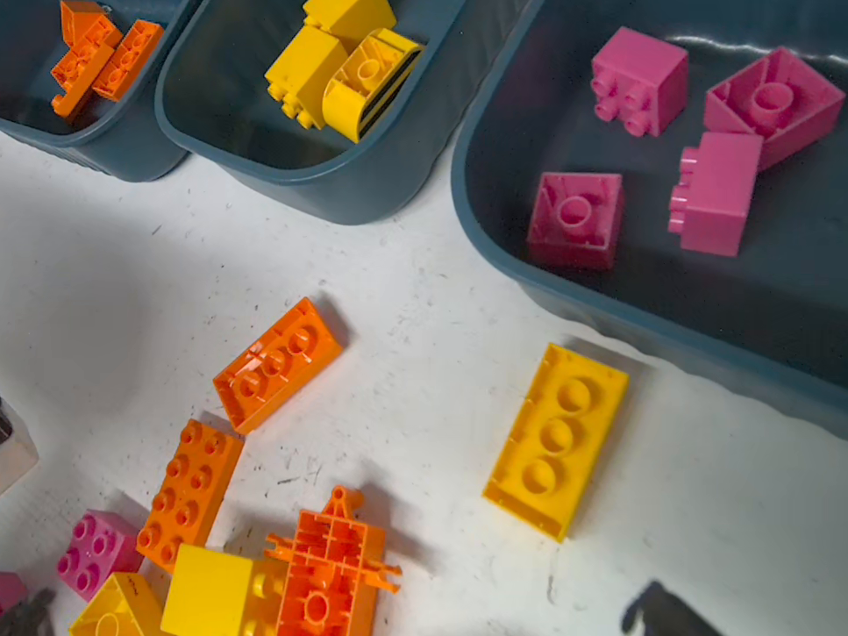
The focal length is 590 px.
Which image half, left or right, should the arm drop a lid in so it shares a side with the orange brick at (203,468)?
[A] left [B] right
[A] left
If I nudge the orange brick at (203,468) away from the pink brick at (781,103), which way does it travel in the photo, right or left?
[A] right [B] left
[B] left
If you crop this photo a little at a time from the bottom edge, which of the orange brick at (203,468) or the pink brick at (781,103) gets cut off first?
[A] the pink brick [B] the orange brick
[B] the orange brick
If someone wants to set a spoon beside the pink brick at (781,103) on the side opposite the gripper, which side, left or right, in the camera's view should they use?
[A] right [B] left
[A] right
